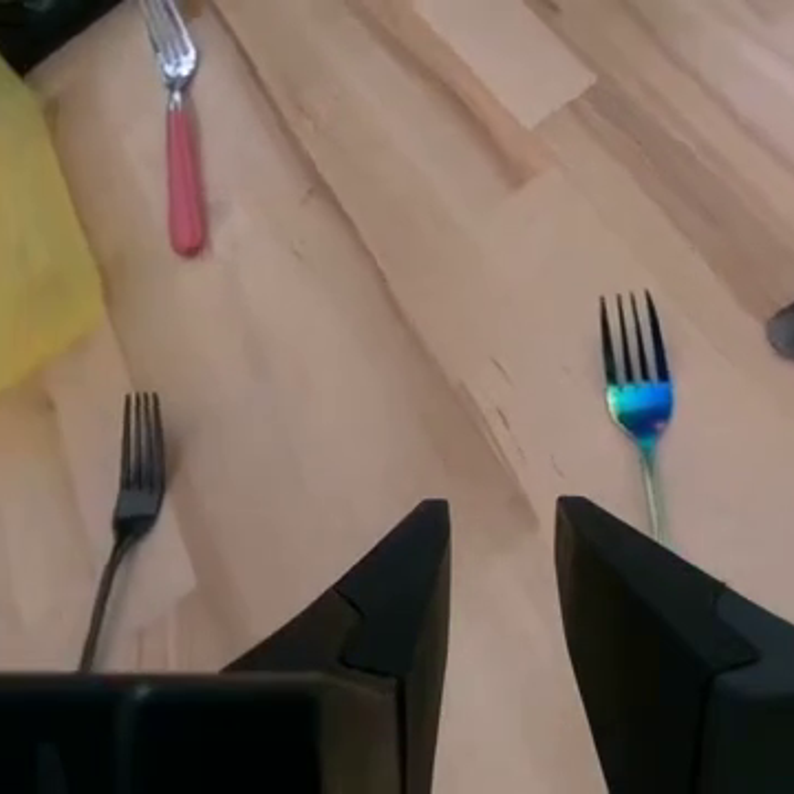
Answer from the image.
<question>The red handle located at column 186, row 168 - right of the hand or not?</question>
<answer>Nope.</answer>
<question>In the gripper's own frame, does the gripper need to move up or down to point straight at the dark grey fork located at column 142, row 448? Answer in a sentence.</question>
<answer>In the gripper's own frame, pointing straight at the dark grey fork located at column 142, row 448 requires the gripper to move down.</answer>
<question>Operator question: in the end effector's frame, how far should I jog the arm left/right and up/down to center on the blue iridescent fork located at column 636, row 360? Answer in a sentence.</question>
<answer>To line the gripper up with the blue iridescent fork located at column 636, row 360 in its own frame, it should move 6.4 cm right and 2.7 cm down.</answer>
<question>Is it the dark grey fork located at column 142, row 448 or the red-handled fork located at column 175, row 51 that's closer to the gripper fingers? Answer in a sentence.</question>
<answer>The fingertips lie closer to one of the dark grey fork located at column 142, row 448 and the red-handled fork located at column 175, row 51: the dark grey fork.</answer>
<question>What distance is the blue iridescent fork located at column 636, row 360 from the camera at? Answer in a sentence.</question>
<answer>The blue iridescent fork located at column 636, row 360 is at a depth of 27.9 cm.</answer>
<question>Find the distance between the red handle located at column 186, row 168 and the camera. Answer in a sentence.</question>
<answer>The red handle located at column 186, row 168 is at a depth of 40.0 cm.</answer>
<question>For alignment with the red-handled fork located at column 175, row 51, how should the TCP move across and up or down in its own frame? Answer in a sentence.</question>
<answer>In gripper coordinates, pointing the fingers straight at the red-handled fork located at column 175, row 51 calls for a shift of 17.9 cm left and 10.4 cm up.</answer>
